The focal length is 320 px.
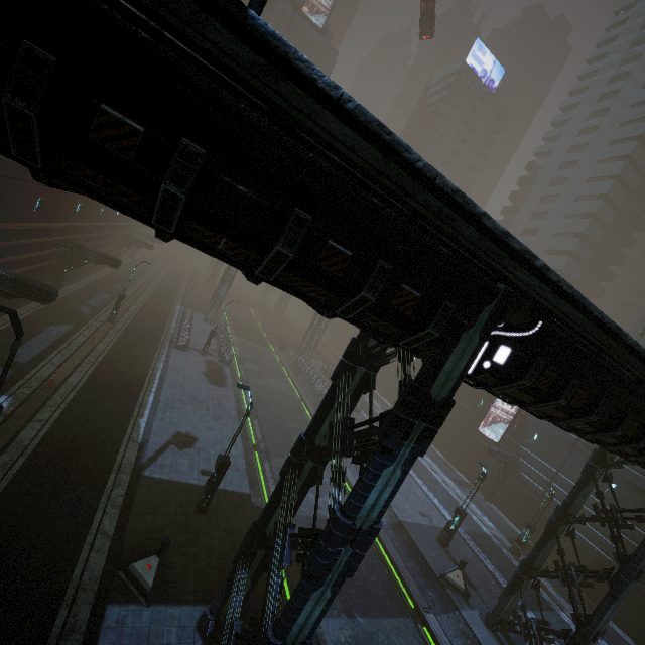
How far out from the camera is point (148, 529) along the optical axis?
37.6 feet

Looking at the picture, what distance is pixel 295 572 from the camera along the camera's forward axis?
13.2 m

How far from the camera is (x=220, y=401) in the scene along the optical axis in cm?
2256

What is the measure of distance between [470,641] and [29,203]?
30007 mm

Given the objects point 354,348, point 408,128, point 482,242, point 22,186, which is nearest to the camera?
point 482,242

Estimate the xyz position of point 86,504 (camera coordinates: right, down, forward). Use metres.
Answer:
(-8.22, 6.32, 11.21)

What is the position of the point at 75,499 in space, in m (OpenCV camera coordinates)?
(-8.58, 6.14, 11.19)

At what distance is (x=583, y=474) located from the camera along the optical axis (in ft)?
46.4

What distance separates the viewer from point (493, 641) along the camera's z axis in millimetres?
14406

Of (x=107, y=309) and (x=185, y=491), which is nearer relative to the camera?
(x=185, y=491)

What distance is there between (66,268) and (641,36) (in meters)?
85.4

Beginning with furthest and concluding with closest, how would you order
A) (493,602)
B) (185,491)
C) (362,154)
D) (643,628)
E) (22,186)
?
(643,628) → (493,602) → (22,186) → (185,491) → (362,154)

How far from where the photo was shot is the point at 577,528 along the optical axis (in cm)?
2389

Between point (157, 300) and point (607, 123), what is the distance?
70.6m

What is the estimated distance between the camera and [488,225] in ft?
12.3

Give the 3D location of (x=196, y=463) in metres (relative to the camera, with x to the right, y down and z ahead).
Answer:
(-6.17, 6.86, 15.74)

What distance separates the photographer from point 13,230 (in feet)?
53.2

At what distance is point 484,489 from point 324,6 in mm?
77611

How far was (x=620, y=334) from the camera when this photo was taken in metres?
5.22

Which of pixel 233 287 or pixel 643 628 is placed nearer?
pixel 643 628

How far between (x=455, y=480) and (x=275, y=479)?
777 inches

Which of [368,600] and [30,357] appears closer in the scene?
[368,600]

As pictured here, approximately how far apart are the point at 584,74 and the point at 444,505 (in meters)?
76.8
